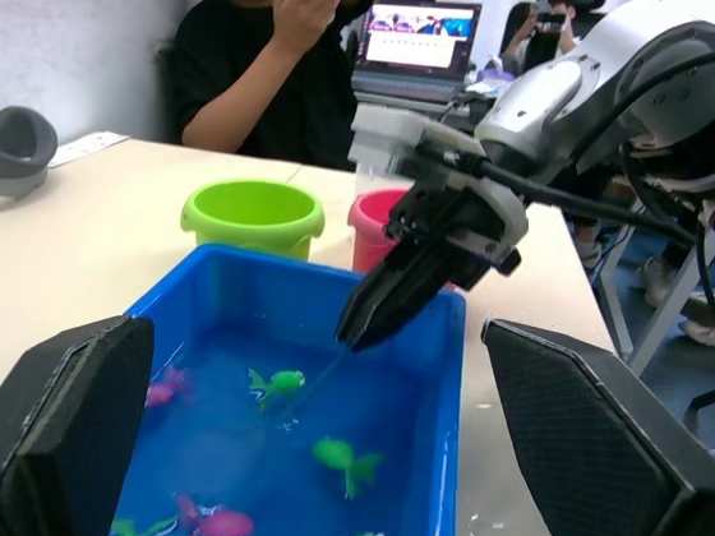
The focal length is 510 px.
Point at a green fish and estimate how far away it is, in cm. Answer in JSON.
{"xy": [336, 453], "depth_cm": 28.8}
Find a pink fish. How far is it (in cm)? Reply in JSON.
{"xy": [225, 528], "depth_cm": 24.8}
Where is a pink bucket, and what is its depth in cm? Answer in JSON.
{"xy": [370, 209], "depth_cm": 44.0}
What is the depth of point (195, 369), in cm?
34.3
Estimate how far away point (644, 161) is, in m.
0.284
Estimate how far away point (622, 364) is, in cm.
7.3
